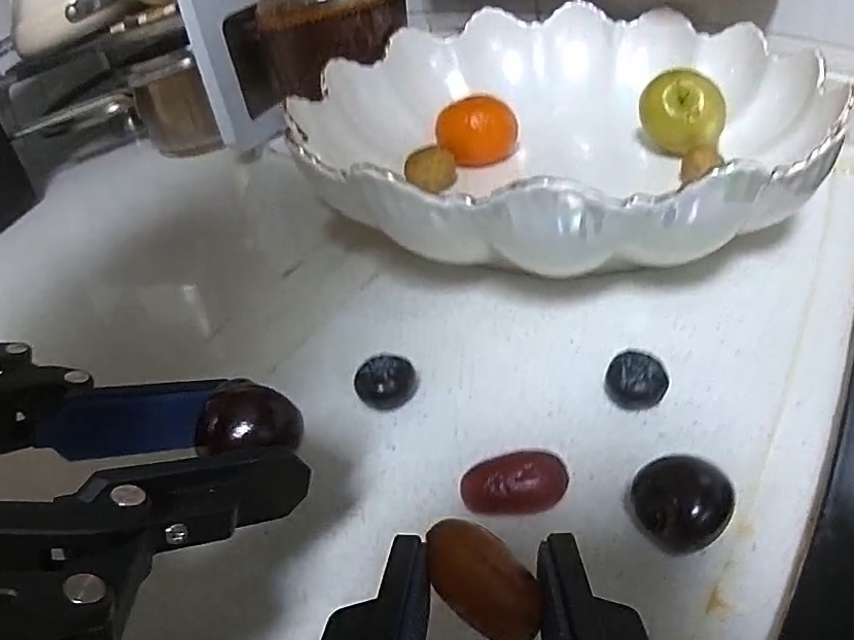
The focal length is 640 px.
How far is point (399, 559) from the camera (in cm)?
11.0
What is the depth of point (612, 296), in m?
0.256
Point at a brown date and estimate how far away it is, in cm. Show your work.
Pixel: (485, 582)
Edge pixels: (453, 611), (513, 555)
Span in pixels = sqrt((513 - 453)^2 + (611 - 555)^2) = 82 px
Physical span: about 1.5 cm
Depth = focal length * physical span / span in pixels = 640 * 1.5 / 82 = 11.7 cm
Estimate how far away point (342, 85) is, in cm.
33.2
